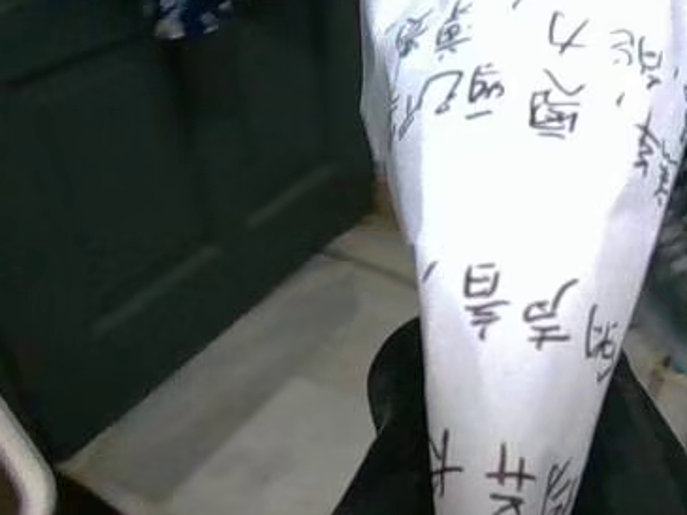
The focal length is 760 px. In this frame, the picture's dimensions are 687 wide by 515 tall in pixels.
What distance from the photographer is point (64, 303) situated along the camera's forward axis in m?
0.984

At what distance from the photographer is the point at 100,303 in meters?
1.022

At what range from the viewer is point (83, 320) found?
1.008 metres

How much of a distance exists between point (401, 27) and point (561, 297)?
0.106 feet

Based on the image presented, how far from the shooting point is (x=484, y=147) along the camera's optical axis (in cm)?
6.1

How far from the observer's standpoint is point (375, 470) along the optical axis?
67 millimetres

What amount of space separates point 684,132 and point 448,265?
2.5 centimetres

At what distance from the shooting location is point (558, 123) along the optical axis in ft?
0.195

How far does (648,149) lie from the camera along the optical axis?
60 mm

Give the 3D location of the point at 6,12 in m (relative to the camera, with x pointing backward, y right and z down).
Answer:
(-0.869, -0.345, -0.252)

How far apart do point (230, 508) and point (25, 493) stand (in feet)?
2.010

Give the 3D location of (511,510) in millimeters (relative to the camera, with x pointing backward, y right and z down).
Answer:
(-56, 13, 19)

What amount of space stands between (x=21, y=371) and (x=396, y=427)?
0.978 m

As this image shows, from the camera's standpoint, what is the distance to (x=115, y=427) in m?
1.096

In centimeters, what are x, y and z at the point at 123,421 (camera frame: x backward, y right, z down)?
(-110.3, -30.4, 23.2)

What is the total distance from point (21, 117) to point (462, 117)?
0.924m

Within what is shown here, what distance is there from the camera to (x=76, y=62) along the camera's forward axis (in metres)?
0.930

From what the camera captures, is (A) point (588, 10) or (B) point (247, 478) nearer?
(A) point (588, 10)

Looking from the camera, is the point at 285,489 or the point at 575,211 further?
the point at 285,489
